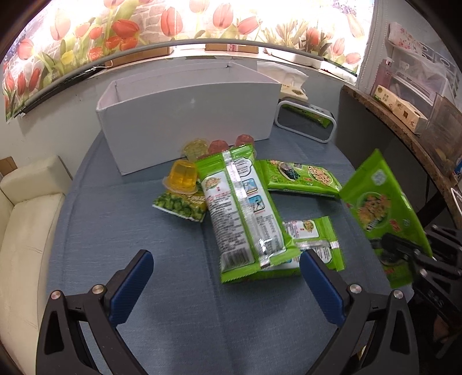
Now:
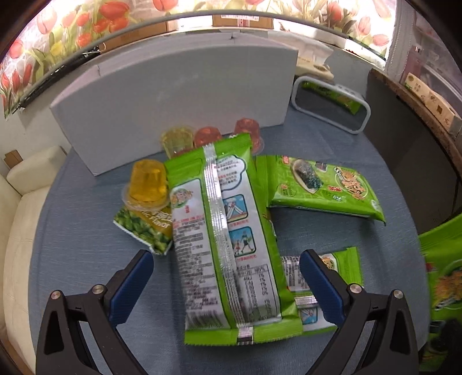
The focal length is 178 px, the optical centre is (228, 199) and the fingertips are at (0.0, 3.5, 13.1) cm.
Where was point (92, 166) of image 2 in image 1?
[123, 167]
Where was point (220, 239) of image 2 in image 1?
[243, 203]
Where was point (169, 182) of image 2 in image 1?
[200, 175]
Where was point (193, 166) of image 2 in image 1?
[217, 164]
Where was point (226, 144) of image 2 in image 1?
[237, 150]
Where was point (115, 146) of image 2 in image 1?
[146, 150]
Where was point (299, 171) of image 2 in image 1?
[283, 169]
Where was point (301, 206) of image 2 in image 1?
[286, 189]
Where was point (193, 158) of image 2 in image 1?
[214, 160]
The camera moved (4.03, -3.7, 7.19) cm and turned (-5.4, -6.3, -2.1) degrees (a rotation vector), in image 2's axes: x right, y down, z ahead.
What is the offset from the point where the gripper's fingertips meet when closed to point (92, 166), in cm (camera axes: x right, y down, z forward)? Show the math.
Same point in image 1: (123, 167)
Lens distortion: too large to triangulate
Depth ~ 17.8 cm
Right of the camera ~ -17.5 cm
Down from the camera ~ -4.2 cm
From the fingertips = (right, down, depth) - fingertips = (-17.5, -4.2, 17.8) - (0.0, 3.5, 13.1) = (-17.5, -7.7, 4.7) cm
Between the fingers? no
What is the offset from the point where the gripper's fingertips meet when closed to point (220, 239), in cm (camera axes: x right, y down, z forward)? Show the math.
Same point in image 1: (243, 203)
Lens distortion: small
Without the rotation = (243, 203) rotated by (5.4, 6.3, 2.1) degrees = (263, 187)
Parallax in y = 187 - 239 = -52 px
Pixels from centre = 187 - 199 = -12 px
Depth = (focal length * move down - pixels from centre * move ahead) / parallax = (178 * (-3.7) - (-12) * 7.19) / (-52) = (-658.6 - (-86.28)) / (-52) = -572.32 / (-52) = 11.0 cm
Right of the camera = (x - centre x) * depth / focal length = (220 - 228) * 11.0 / 178 = -0.5 cm
Down from the camera = (y - centre y) * depth / focal length = (239 - 199) * 11.0 / 178 = 2.5 cm
From the fingertips = (right, down, depth) - fingertips = (-0.5, 2.5, 11.0) - (0.0, 3.5, 13.1) = (-0.5, -1.0, -2.1) cm
Between the fingers? maybe
